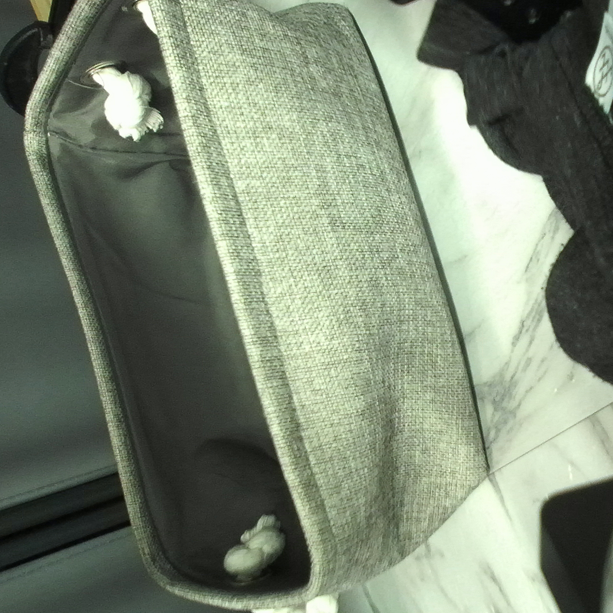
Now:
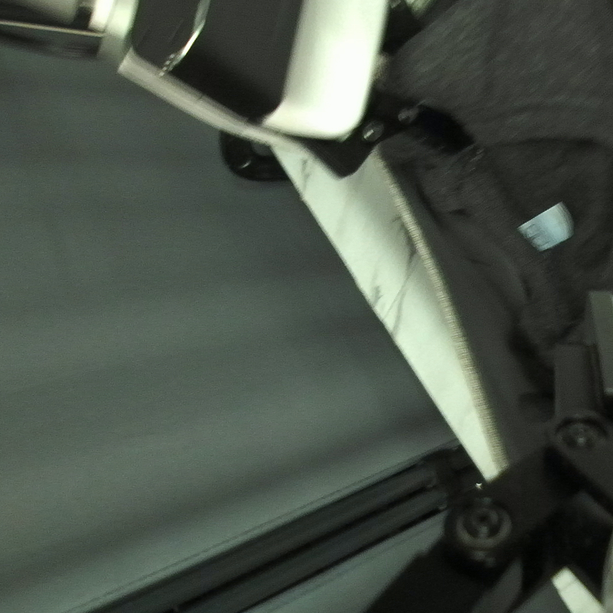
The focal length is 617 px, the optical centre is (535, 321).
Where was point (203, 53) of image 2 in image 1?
moved
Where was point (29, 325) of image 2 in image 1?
out of view
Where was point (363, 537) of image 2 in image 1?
[67, 535]
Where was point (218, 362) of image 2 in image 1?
out of view
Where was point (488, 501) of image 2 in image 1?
on the gripper
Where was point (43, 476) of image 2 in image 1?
out of view
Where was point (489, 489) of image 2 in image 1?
on the gripper
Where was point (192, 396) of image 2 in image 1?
out of view
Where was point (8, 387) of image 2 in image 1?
out of view
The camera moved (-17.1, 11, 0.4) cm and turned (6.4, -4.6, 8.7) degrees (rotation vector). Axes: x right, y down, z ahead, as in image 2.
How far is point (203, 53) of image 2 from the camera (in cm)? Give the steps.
In image 1: it moved, so can't triangulate
Depth ≈ 22.1 cm
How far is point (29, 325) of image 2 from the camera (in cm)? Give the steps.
In image 1: out of view, so can't triangulate
Depth ≈ 51.3 cm
